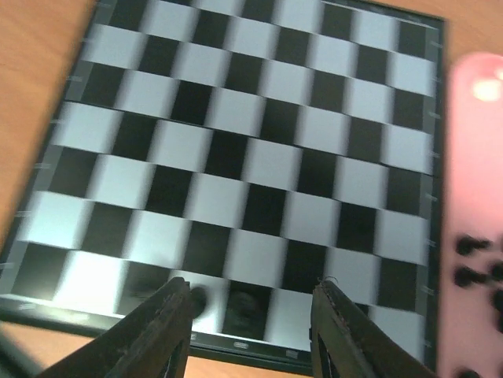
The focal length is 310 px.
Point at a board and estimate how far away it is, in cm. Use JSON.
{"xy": [244, 149], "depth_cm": 21.2}
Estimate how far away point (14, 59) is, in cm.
23.0
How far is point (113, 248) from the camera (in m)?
0.189
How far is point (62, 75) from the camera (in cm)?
21.6
